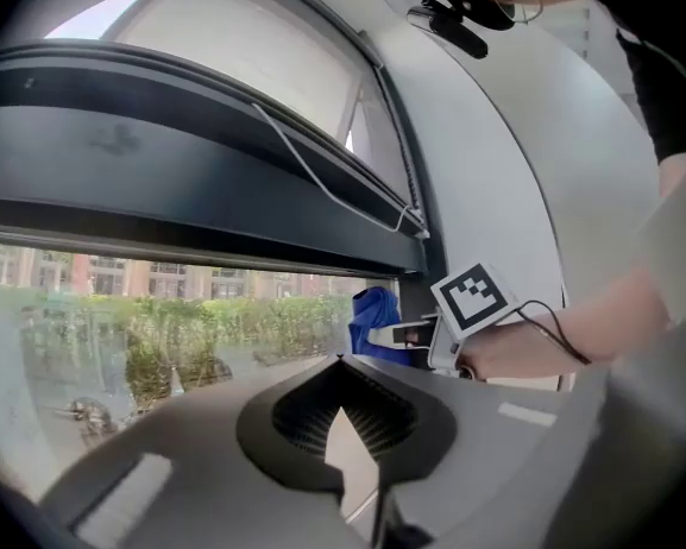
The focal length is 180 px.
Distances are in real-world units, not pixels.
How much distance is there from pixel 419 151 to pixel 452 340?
19.50 inches

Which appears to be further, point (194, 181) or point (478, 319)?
point (478, 319)

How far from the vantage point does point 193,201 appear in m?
0.085

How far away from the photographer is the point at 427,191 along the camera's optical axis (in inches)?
15.99

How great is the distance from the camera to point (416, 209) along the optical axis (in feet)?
1.200

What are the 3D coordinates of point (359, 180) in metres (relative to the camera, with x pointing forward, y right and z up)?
(0.181, 0.018, 0.103)

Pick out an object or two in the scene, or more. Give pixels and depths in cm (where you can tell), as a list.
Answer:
- thin cord (301, 159)
- dark blind housing (178, 195)
- window glass (143, 338)
- cloth (373, 317): 25.0 cm

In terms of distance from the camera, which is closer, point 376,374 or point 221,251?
point 376,374

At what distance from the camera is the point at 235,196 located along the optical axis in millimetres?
105

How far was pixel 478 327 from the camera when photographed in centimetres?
13.6

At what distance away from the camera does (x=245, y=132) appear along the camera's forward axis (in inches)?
3.91

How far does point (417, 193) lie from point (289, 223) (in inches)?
14.12

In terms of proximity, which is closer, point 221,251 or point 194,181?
point 194,181

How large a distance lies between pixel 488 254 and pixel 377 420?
1.374 ft

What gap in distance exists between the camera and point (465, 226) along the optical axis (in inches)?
14.62

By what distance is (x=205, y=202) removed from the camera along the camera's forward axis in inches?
3.55

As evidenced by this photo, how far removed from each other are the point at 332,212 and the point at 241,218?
0.294ft

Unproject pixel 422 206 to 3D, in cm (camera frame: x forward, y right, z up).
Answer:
(38.3, 18.6, 15.9)
